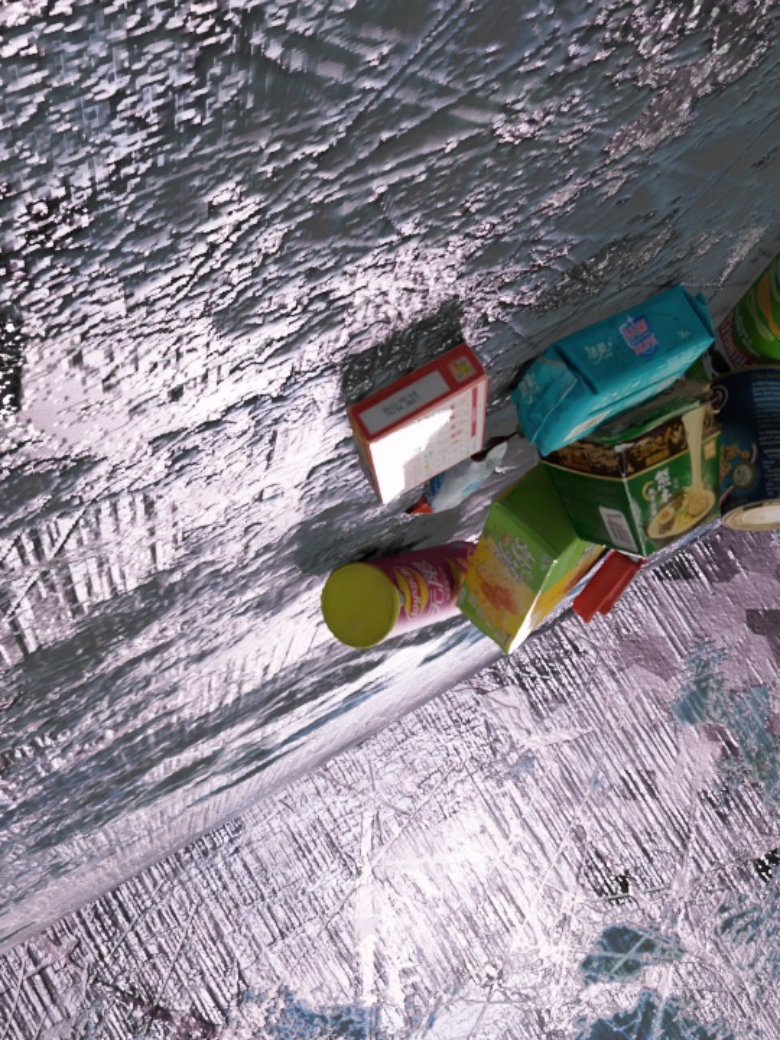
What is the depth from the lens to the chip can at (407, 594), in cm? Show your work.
Edge pixels: (320, 610), (461, 581)
Physical span across the line of sight ≈ 12.8 cm
Span in pixels = √((461 - 320)² + (610 - 581)²) = 144 px
Focal length ≈ 1330 px
Distance = focal length · physical span / span in pixels = 1330 · 12.8 / 144 = 118.2 cm
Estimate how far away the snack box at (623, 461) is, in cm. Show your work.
Edge pixels: (565, 514), (720, 428)
Physical span across the line of sight ≈ 13.0 cm
Span in pixels = √((720 - 565)² + (514 - 428)²) = 177 px
Distance = focal length · physical span / span in pixels = 1330 · 13.0 / 177 = 97.7 cm
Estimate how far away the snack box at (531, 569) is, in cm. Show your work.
Edge pixels: (459, 610), (564, 507)
Physical span across the line of sight ≈ 12.4 cm
Span in pixels = √((564 - 459)² + (610 - 507)²) = 147 px
Distance = focal length · physical span / span in pixels = 1330 · 12.4 / 147 = 112.2 cm
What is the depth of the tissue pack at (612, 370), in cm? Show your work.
Edge pixels: (518, 419), (708, 310)
Physical span across the line of sight ≈ 14.5 cm
Span in pixels = √((708 - 518)² + (419 - 310)²) = 219 px
Distance = focal length · physical span / span in pixels = 1330 · 14.5 / 219 = 88.1 cm
